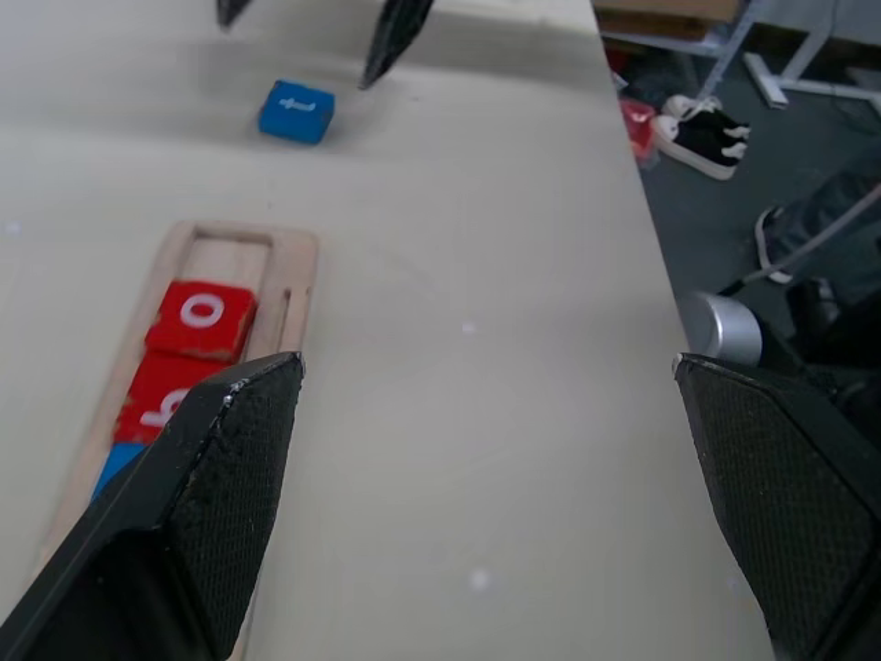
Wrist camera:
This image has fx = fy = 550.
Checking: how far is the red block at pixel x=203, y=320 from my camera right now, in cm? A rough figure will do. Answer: 19 centimetres.
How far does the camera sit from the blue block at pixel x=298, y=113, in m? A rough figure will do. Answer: 0.26 metres.
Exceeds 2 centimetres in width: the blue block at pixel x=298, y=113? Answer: Yep.
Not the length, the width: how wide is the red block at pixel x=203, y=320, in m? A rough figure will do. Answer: 0.03 metres.
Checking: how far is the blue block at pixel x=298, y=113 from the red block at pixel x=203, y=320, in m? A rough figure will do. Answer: 0.12 metres.
